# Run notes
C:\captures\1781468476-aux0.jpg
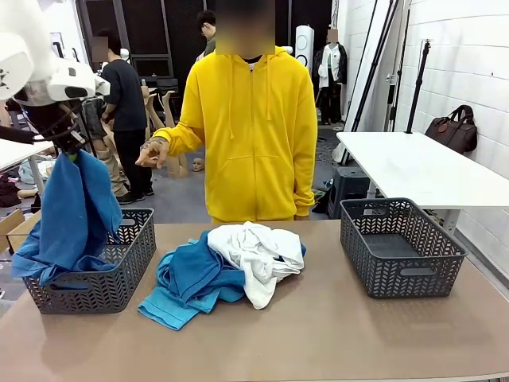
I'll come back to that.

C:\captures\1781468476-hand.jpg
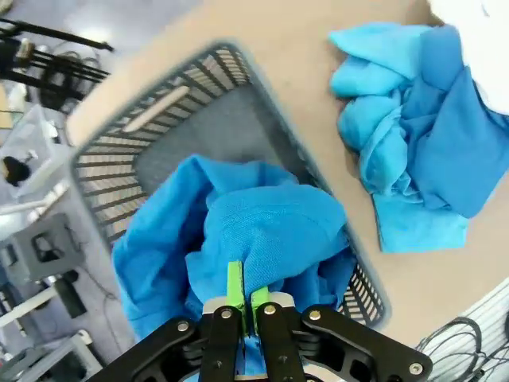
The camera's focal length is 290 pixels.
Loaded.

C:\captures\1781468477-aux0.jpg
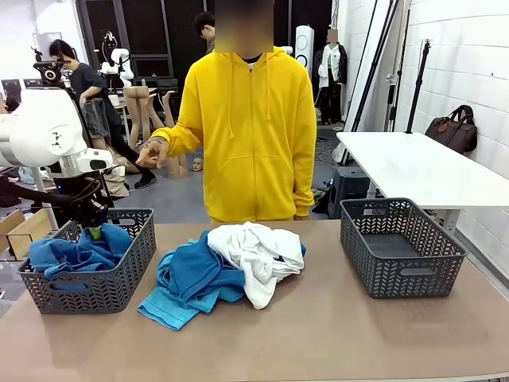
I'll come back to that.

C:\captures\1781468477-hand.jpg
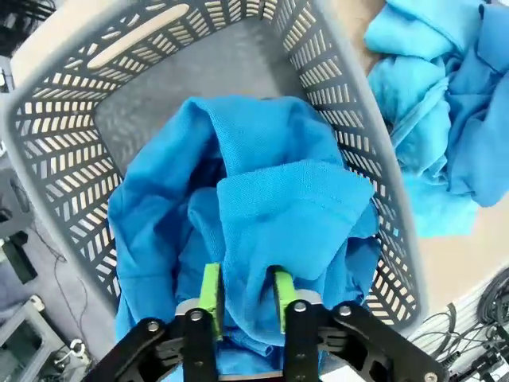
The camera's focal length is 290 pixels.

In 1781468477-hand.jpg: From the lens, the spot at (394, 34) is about 0.21 m away.
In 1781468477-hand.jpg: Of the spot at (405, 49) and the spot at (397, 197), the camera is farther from the spot at (405, 49).
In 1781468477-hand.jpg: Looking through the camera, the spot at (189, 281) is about 0.22 m away.
